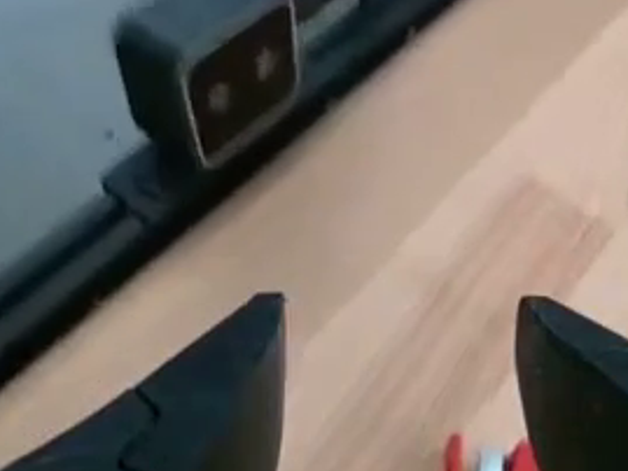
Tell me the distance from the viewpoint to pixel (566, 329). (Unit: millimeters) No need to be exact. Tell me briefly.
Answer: Pixel (566, 329) appears at a camera distance of 92 mm.
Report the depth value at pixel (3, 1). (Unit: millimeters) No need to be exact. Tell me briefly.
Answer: Looking through the camera, pixel (3, 1) is about 1239 mm away.
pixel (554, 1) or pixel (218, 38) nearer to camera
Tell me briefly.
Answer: Pixel (554, 1) and pixel (218, 38) differ in depth, and the closer of them is pixel (218, 38).
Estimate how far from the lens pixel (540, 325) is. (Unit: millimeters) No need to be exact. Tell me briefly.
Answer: From the viewpoint of this photo, pixel (540, 325) is 96 mm away.
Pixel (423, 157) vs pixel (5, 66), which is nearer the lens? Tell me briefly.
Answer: Of pixel (5, 66) and pixel (423, 157), the one nearer the lens is pixel (423, 157).
